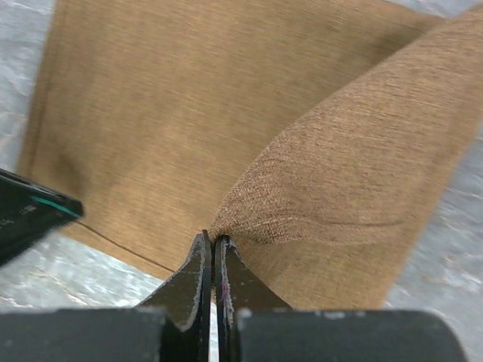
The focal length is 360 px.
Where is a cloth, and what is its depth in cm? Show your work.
Pixel: (183, 81)
Edges: (30, 112), (460, 155)
Size in the image = sqrt((460 - 30)^2 + (155 - 112)^2) = 432 px
True size: about 31.0 cm
Depth = focal length * true size / size in the image = 360 * 31.0 / 432 = 25.8 cm
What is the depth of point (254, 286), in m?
0.090
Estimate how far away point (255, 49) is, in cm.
24.5
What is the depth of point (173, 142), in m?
0.264
